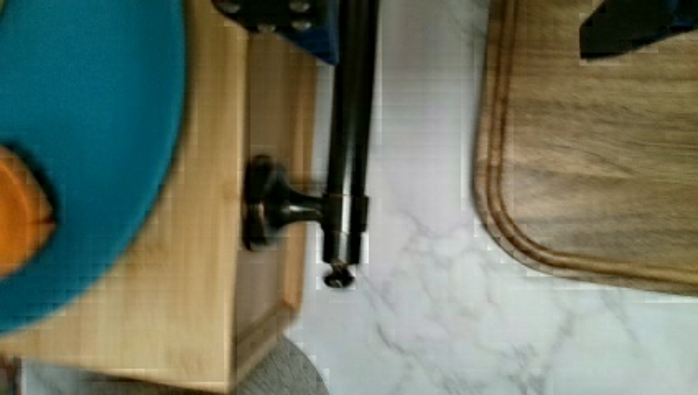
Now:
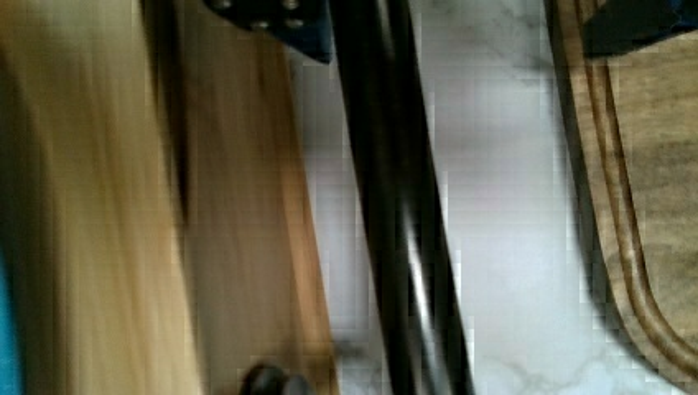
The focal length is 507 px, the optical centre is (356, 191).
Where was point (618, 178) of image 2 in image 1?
[499, 116]
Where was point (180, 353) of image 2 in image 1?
[234, 117]
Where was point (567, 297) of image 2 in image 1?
[455, 184]
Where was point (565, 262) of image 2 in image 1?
[460, 163]
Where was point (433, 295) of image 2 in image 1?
[355, 136]
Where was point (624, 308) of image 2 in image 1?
[481, 192]
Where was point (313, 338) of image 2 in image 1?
[297, 171]
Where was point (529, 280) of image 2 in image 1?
[435, 169]
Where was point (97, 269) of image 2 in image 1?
[206, 75]
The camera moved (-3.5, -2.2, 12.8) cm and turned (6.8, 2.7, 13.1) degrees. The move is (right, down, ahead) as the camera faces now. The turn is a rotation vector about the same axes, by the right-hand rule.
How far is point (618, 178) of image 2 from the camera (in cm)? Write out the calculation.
In image 1: (499, 116)
Lens distortion: small
Without the rotation = (499, 116) rotated by (-6.8, -2.7, -13.1) degrees = (459, 150)
Parallax in x = 459 − 618 = -159 px
Pixels from centre = 459 − 356 = 103 px
Depth = (focal length × move right − pixels from centre × move ahead) / parallax = (507 × (-3.5) − 103 × 12.8) / (-159) = (-1774.5 − 1318.4) / (-159) = -3092.9 / (-159) = 19.5 cm
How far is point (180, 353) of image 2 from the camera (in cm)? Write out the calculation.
In image 1: (234, 117)
Lens distortion: small
Without the rotation = (234, 117) rotated by (-6.8, -2.7, -13.1) degrees = (203, 209)
Parallax in y = 209 − 353 = -144 px
Pixels from centre = 209 − 191 = 18 px
Depth = (focal length × move down − pixels from centre × move ahead) / parallax = (507 × (-2.2) − 18 × 12.8) / (-144) = (-1115.4 − 230.4) / (-144) = -1345.8 / (-144) = 9.3 cm
